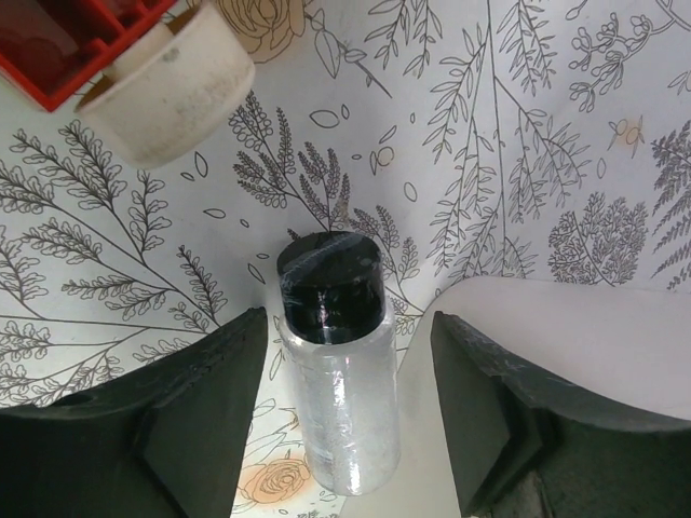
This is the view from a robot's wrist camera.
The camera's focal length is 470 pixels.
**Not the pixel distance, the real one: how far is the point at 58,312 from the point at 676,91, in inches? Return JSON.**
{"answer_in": 9.2}

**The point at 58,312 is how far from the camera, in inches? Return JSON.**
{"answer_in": 4.9}

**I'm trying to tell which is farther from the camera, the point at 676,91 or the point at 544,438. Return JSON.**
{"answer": "point at 676,91"}

